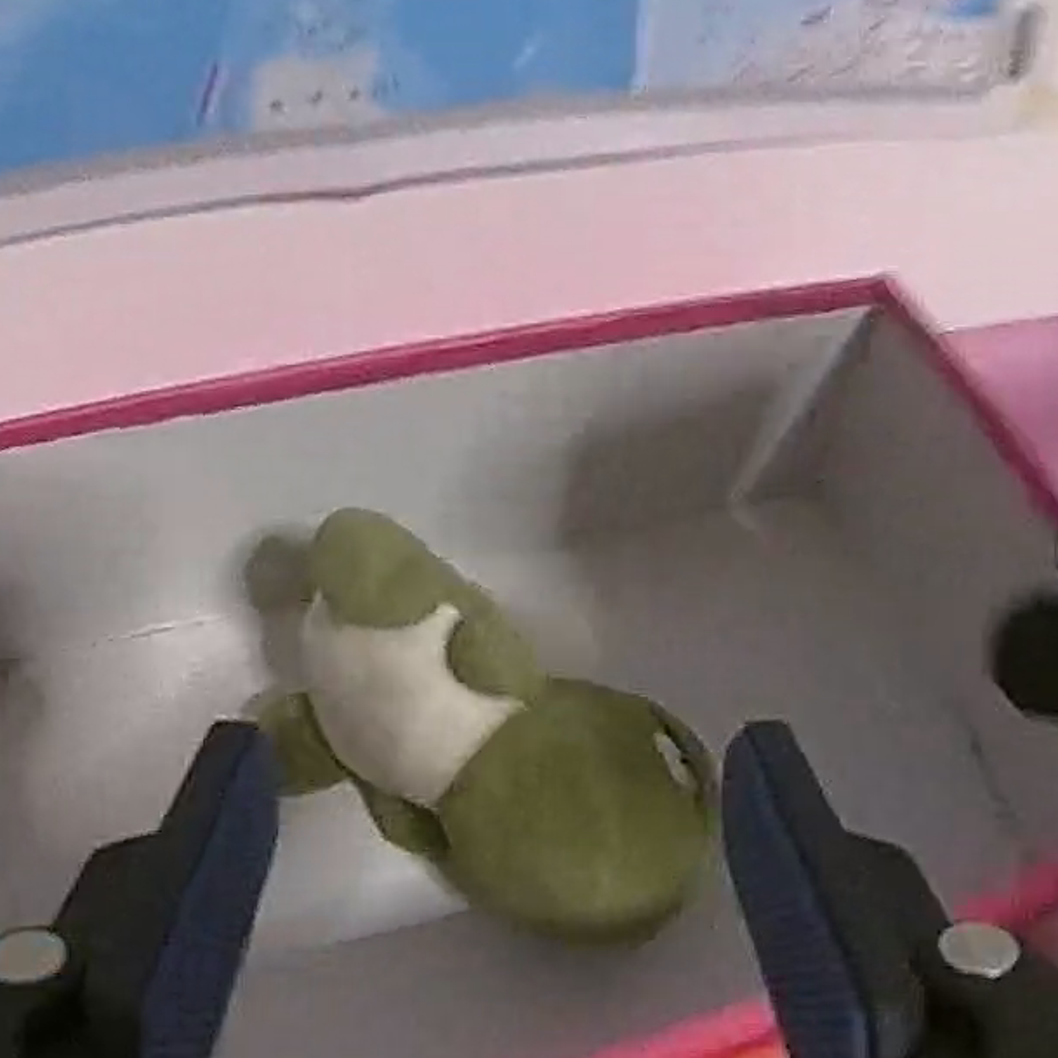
The span of the green plush toy near (x=551, y=798) from edge to edge is 0.05 meters.
The range from the camera to the green plush toy near (x=551, y=798) is 0.23 meters.
The distance from the camera to the pink box near (x=725, y=508) is 0.35 meters.
The actual length of the green plush toy near (x=551, y=798) is close to 0.11 meters.
